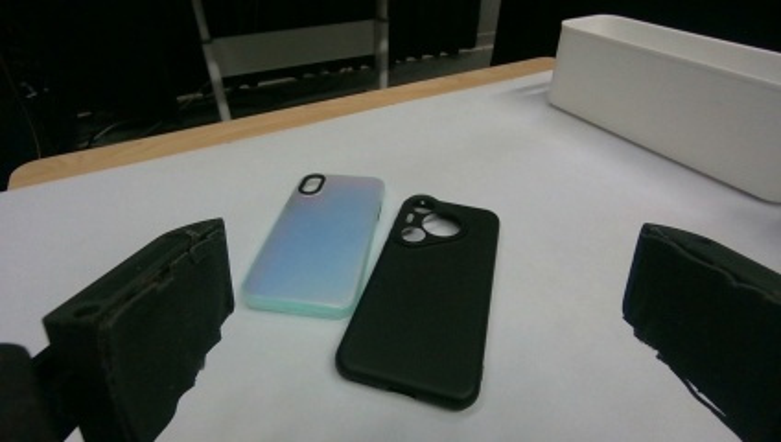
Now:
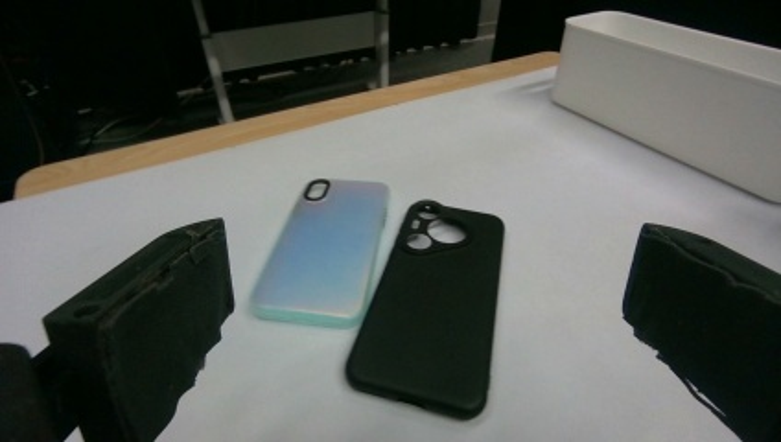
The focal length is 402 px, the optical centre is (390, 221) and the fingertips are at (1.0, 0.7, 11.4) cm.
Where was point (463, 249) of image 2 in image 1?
[457, 242]
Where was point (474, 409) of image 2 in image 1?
[466, 399]
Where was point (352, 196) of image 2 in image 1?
[347, 190]
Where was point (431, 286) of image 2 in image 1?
[425, 277]
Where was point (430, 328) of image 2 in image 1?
[422, 319]
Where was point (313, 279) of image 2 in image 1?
[306, 269]
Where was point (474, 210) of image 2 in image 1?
[467, 205]
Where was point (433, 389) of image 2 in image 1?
[425, 378]
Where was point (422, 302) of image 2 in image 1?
[415, 294]
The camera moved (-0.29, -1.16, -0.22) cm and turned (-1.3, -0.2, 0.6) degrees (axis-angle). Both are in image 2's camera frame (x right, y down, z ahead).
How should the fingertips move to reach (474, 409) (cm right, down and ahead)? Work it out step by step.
In image 1: (466, 399)
Lens distortion: small
Without the rotation = (466, 399) rotated by (1.3, 0.2, -0.6) degrees = (469, 388)
Disparity in y = 388 − 409 = -21 px
Pixels from centre = 388 − 221 = 167 px
Depth = (focal length × move down − pixels from centre × move ahead) / disparity = (402 × (-1.16) − 167 × (-0.22)) / (-21) = (-466.32 − (-36.74)) / (-21) = -429.58 / (-21) = 20.5 cm
Right of the camera = (x − centre x) × depth / focal length = (474 − 390) × 20.5 / 402 = 4.3 cm
Down from the camera = (y − centre y) × depth / focal length = (409 − 221) × 20.5 / 402 = 9.6 cm
From the fingertips = (right, down, depth) − fingertips = (4.3, 9.6, 20.5) − (1.0, 0.7, 11.4) = (3.3, 8.9, 9.1) cm
If I closed now, would that point be between the fingertips? no
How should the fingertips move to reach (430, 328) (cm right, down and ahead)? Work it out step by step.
In image 1: (422, 319)
Lens distortion: small
Without the rotation = (422, 319) rotated by (1.3, 0.2, -0.6) degrees = (424, 309)
Disparity in y = 309 − 328 = -19 px
Pixels from centre = 309 − 221 = 88 px
Depth = (focal length × move down − pixels from centre × move ahead) / disparity = (402 × (-1.16) − 88 × (-0.22)) / (-19) = (-466.32 − (-19.36)) / (-19) = -446.96 / (-19) = 23.5 cm
Right of the camera = (x − centre x) × depth / focal length = (430 − 390) × 23.5 / 402 = 2.3 cm
Down from the camera = (y − centre y) × depth / focal length = (328 − 221) × 23.5 / 402 = 6.3 cm
From the fingertips = (right, down, depth) − fingertips = (2.3, 6.3, 23.5) − (1.0, 0.7, 11.4) = (1.3, 5.6, 12.1) cm
If I closed now, would that point be between the fingertips? no
